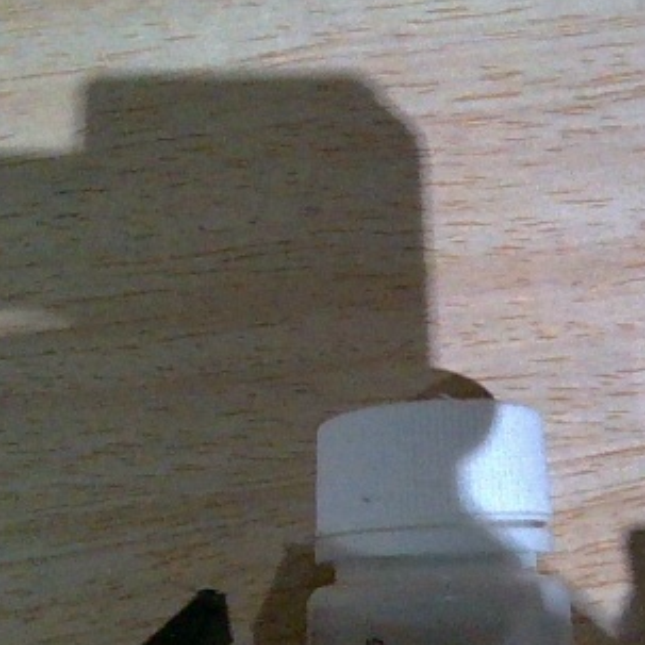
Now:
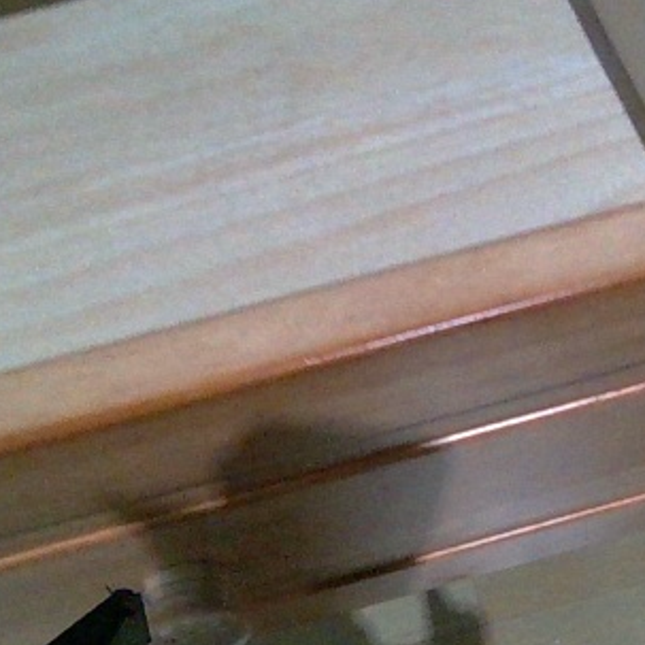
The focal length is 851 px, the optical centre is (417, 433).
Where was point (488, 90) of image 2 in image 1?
out of view
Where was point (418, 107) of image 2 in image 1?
out of view
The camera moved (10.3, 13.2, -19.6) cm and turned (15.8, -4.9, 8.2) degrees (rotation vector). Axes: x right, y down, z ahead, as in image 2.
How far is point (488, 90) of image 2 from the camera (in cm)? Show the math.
In image 1: out of view, so can't triangulate
Depth by eye: about 28.8 cm
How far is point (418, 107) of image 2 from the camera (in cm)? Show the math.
In image 1: out of view, so can't triangulate
Depth by eye: about 28.7 cm
